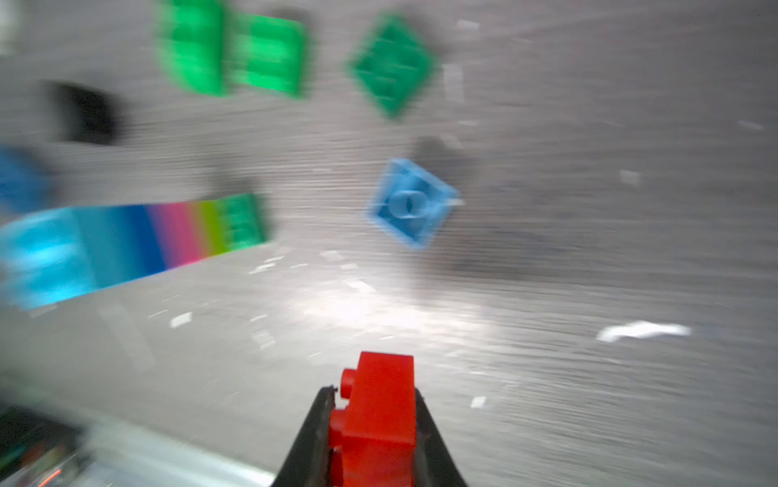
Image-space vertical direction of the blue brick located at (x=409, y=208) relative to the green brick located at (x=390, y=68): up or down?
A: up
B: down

B: down

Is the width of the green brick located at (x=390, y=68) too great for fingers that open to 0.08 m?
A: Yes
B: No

B: No

